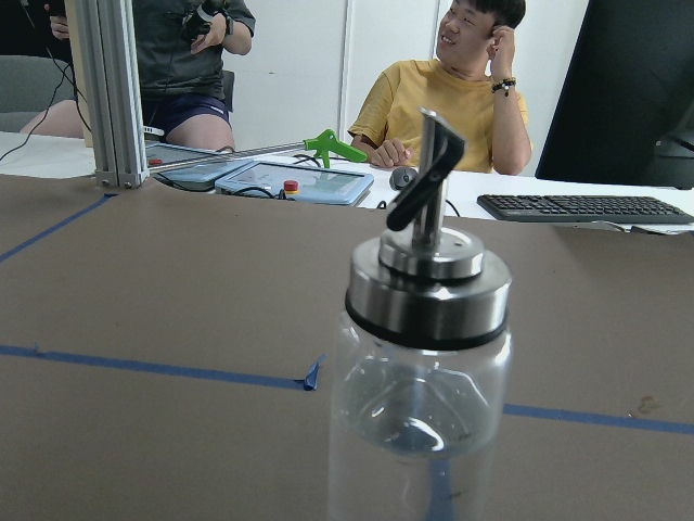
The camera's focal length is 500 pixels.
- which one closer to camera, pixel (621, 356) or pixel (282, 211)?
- Pixel (621, 356).
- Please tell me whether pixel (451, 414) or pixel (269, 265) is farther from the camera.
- Pixel (269, 265).
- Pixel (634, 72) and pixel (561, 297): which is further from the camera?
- Pixel (634, 72).
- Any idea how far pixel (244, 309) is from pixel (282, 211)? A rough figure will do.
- 265 mm.
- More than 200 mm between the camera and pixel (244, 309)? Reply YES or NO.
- YES.
